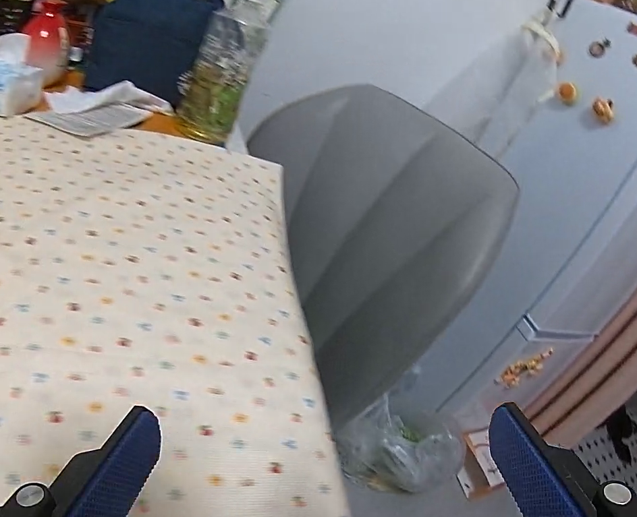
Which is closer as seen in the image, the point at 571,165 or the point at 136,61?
the point at 136,61

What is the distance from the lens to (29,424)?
17.1 centimetres

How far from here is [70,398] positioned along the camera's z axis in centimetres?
19.7

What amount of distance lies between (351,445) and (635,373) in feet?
2.998

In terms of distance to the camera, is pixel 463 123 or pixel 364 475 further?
pixel 463 123

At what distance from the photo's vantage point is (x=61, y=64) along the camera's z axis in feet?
1.676

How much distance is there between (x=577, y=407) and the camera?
1.134 meters

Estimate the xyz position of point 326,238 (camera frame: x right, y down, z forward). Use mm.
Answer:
(13, -34, 718)

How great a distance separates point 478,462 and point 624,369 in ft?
1.848

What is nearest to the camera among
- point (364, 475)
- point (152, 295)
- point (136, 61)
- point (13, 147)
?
point (152, 295)

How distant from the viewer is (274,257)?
407 millimetres

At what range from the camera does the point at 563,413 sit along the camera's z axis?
1.176 m

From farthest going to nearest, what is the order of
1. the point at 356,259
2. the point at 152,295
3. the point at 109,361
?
1. the point at 356,259
2. the point at 152,295
3. the point at 109,361

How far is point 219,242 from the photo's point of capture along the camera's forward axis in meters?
0.382

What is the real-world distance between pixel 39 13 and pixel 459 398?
4.286 feet

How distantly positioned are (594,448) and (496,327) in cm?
135.3

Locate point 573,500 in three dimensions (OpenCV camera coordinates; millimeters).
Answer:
(51, 47, 61)

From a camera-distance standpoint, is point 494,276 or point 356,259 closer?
point 356,259

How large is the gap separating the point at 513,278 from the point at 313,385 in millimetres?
872

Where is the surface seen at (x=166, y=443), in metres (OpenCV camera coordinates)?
(-0.086, 0.102, 0.205)

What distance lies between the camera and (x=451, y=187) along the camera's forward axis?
0.598 m

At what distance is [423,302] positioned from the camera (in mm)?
540

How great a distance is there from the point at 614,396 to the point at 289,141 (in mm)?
1219
